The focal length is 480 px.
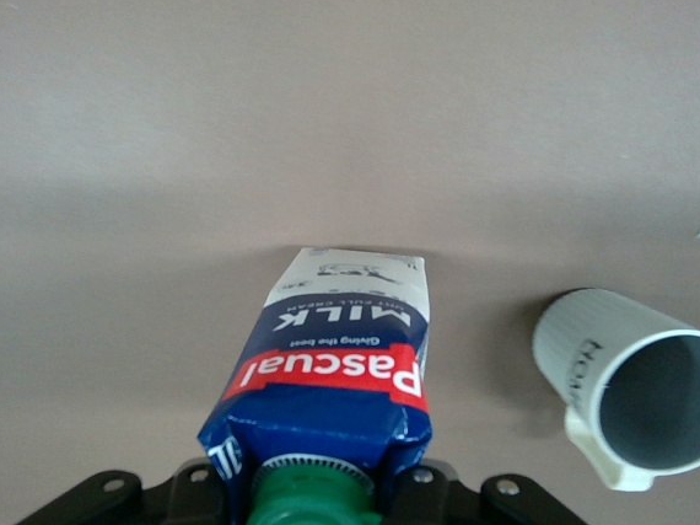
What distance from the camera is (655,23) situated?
0.293 meters

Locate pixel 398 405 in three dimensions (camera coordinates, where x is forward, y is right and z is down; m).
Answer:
(0.122, 0.013, 0.037)

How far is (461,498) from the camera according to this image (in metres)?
0.110

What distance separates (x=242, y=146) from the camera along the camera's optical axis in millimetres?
314

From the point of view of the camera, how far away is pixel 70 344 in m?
0.344

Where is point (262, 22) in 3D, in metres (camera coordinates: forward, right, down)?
(0.299, -0.055, -0.149)

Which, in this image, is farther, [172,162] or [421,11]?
[172,162]

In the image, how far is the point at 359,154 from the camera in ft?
1.026

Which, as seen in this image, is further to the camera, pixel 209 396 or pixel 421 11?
pixel 209 396

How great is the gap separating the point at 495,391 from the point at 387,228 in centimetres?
14.3

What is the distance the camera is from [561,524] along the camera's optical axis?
9.6cm

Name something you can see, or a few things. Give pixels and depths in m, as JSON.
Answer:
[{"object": "cup", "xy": [645, 387], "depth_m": 0.304}, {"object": "milk", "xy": [332, 369], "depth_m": 0.134}]

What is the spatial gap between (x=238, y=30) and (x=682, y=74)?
0.916 feet

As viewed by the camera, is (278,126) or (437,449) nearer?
(278,126)

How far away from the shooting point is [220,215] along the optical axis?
1.058ft

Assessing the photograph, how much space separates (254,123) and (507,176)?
0.169m

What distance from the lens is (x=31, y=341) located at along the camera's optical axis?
0.344 metres

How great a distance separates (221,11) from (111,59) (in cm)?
7.8
